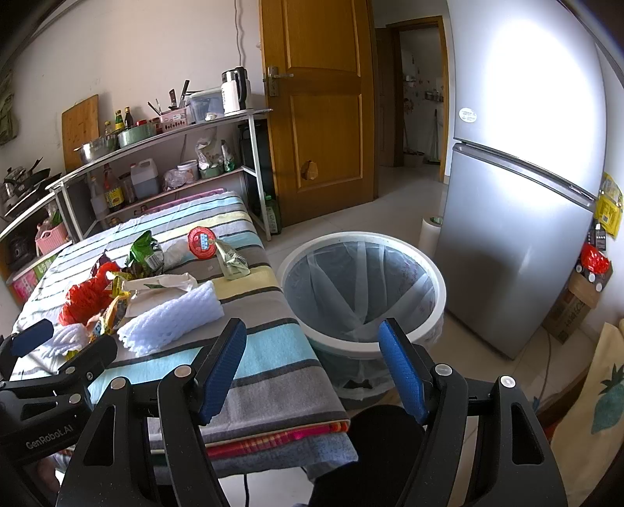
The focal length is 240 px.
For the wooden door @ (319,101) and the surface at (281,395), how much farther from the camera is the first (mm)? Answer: Roughly 1015 mm.
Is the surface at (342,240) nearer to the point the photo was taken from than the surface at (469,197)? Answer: Yes.
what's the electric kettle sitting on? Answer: The kettle is on the top shelf of the metal rack.
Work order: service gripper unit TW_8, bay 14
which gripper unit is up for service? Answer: unit TW_8
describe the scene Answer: A kitchen-like room seen between black and blue grippers, with crumpled wrappers on a striped cloth, a lined round bin, a silver fridge and a metal rack.
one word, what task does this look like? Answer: Cleaning
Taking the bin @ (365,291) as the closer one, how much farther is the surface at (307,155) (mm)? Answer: Roughly 863 mm.
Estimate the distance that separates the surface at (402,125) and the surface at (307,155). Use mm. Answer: Roughly 1980 mm.
